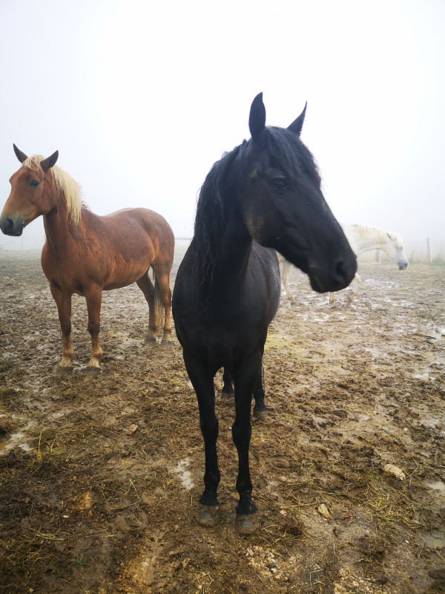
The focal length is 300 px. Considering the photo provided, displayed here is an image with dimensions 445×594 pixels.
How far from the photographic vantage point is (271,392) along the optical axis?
3.54 m

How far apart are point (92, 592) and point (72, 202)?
3611 mm

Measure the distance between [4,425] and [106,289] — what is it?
2151mm

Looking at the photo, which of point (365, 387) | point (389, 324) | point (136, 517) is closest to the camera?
point (136, 517)

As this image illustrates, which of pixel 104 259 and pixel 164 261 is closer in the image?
pixel 104 259

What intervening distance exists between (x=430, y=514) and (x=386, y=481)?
317mm

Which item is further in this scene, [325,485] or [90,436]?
[90,436]

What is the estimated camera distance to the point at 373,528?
192 cm

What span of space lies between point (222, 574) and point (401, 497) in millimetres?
1374

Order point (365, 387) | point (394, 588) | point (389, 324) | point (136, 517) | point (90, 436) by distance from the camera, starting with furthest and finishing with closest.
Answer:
point (389, 324), point (365, 387), point (90, 436), point (136, 517), point (394, 588)

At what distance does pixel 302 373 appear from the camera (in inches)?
158

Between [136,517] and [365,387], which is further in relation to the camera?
[365,387]

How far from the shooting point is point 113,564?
1670mm

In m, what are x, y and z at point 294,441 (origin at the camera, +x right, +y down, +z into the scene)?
(0.65, 1.30, 2.70)

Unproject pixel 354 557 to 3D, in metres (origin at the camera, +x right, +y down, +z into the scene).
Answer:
(0.76, 1.51, 1.74)

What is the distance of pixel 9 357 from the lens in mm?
4137

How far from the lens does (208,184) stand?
170 centimetres

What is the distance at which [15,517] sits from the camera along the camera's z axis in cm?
194

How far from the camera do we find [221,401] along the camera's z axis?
3.30m

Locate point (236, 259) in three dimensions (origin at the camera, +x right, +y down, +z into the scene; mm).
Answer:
(84, -218, 1749)

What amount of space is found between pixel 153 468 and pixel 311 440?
4.56 ft

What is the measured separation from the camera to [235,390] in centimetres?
191

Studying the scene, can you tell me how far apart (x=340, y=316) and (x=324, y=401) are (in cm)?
369
